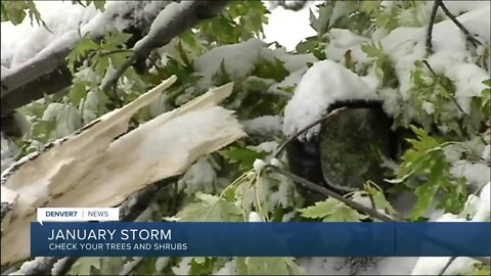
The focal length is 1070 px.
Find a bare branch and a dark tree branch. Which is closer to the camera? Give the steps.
Bare branch: pixel (305, 130), depth ≈ 220.5 cm
Dark tree branch: pixel (332, 194), depth ≈ 200.4 cm
Comparison: 200.4 < 220.5
Answer: dark tree branch
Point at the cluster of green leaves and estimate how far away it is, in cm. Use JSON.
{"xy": [431, 175], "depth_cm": 218.5}
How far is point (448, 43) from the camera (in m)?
2.388
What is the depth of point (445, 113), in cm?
229.7
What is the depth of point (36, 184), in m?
1.859
